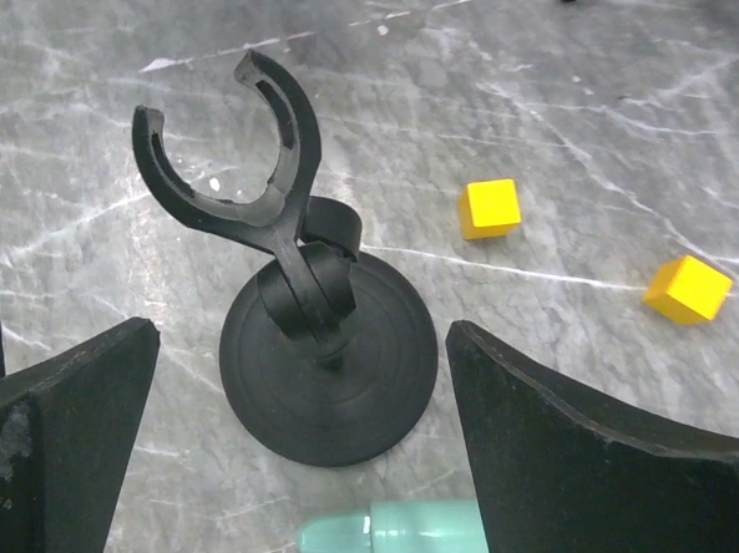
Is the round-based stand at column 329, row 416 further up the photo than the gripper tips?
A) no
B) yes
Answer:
A)
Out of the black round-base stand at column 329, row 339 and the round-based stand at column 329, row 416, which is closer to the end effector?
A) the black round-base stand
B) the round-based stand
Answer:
A)
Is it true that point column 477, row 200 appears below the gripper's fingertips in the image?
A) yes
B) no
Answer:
B)
